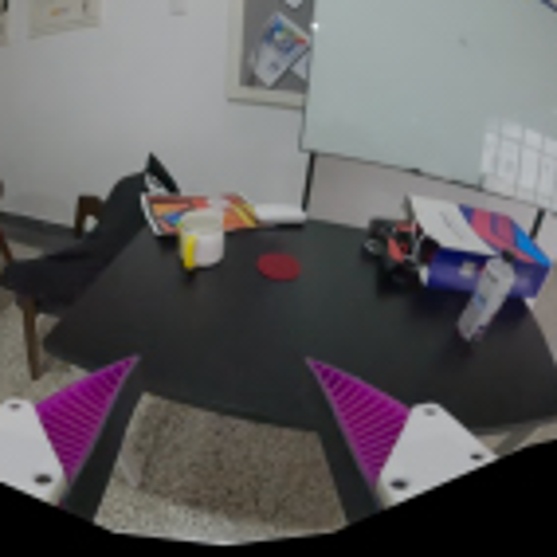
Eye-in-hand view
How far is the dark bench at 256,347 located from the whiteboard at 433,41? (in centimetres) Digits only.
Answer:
109.6
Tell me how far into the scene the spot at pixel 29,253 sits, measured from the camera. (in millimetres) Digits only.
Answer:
1844
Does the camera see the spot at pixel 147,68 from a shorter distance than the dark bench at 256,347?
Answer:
no
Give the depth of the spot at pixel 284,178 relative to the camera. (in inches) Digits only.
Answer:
63.4
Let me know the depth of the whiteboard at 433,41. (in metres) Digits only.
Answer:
0.852
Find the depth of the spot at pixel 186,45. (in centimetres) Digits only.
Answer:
126.8
